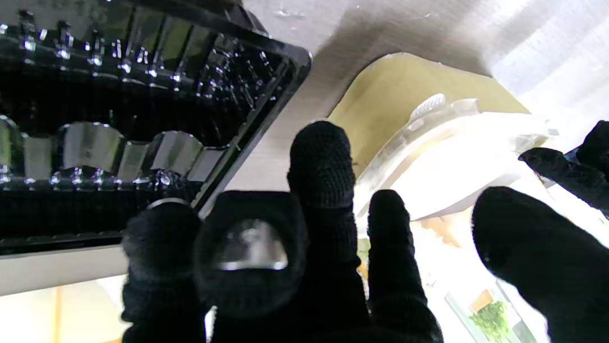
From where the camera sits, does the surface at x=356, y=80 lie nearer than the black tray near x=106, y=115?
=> No
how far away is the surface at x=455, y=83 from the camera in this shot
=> The estimated depth of the surface at x=455, y=83 from the camera is 18.8 centimetres.
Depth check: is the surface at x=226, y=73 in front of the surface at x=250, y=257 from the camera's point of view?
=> No
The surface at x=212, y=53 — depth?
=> Along the camera's viewing axis, the surface at x=212, y=53 is 12.8 centimetres out.
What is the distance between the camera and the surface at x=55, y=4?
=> The distance from the camera to the surface at x=55, y=4 comes out to 9.5 centimetres.
